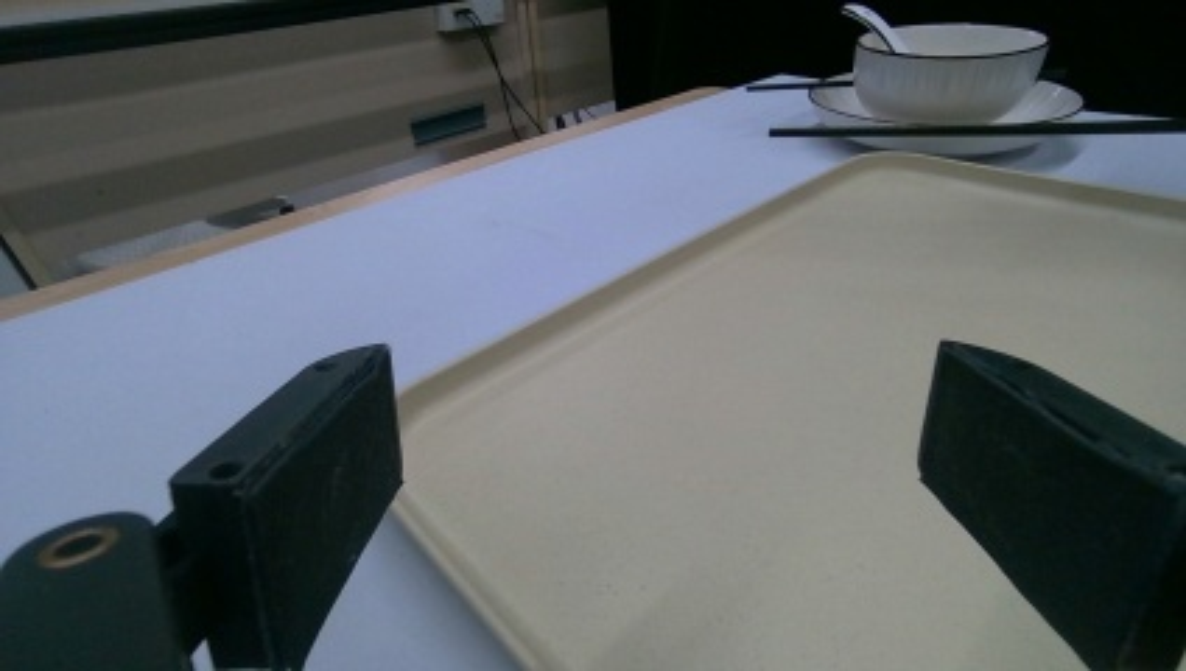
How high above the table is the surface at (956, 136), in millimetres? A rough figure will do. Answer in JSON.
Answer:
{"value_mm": 24}
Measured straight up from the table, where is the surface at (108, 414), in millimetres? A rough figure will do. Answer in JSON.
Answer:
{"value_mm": 0}
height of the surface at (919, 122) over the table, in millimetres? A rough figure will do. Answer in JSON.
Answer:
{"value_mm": 29}
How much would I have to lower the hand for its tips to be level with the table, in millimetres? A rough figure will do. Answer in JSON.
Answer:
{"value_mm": 77}
